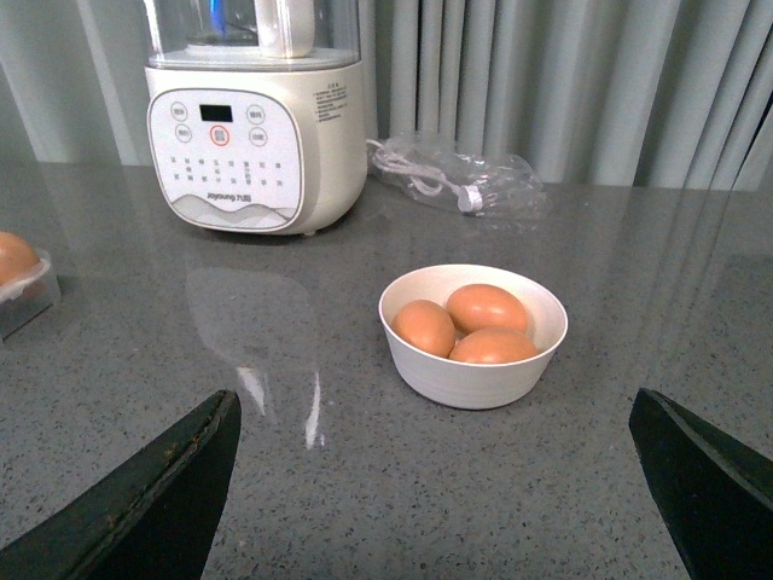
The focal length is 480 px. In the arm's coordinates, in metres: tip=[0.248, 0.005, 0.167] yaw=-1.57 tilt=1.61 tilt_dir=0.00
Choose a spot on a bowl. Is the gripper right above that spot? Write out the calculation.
Bowl: pixel (463, 386)
Where the gripper would land: below the image
Offset right in the image ~ 0.033 m
Offset up in the image ~ 0.141 m
Image right, in the arm's axes = (cos(yaw), sin(yaw)) = (cos(-1.57), sin(-1.57)) = (0.001, -1.000)
Image up, in the arm's axes = (-sin(yaw), cos(yaw)) = (1.000, 0.001)
Move = offset right * image right + offset up * image up = 0.033 * (0.001, -1.000) + 0.141 * (1.000, 0.001) = (0.141, -0.033) m
Goal = tip + move = (0.248, 0.005) + (0.141, -0.033) = (0.389, -0.028) m
Length of the move = sqrt(0.141**2 + (-0.033)**2) = 0.145 m
Lined up (within 0.02 m)? 0.145 >= 0.02, so no
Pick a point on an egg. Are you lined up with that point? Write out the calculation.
Egg: pixel (423, 323)
Where the gripper would land: below the image
Offset right in the image ~ 0.012 m
Offset up in the image ~ 0.182 m
Image right, in the arm's axes = (cos(yaw), sin(yaw)) = (cos(-1.57), sin(-1.57)) = (0.001, -1.000)
Image up, in the arm's axes = (-sin(yaw), cos(yaw)) = (1.000, 0.001)
Move = offset right * image right + offset up * image up = 0.012 * (0.001, -1.000) + 0.182 * (1.000, 0.001) = (0.182, -0.012) m
Goal = tip + move = (0.248, 0.005) + (0.182, -0.012) = (0.430, -0.007) m
Length of the move = sqrt(0.182**2 + (-0.012)**2) = 0.182 m
Lined up (within 0.02 m)? 0.182 >= 0.02, so no
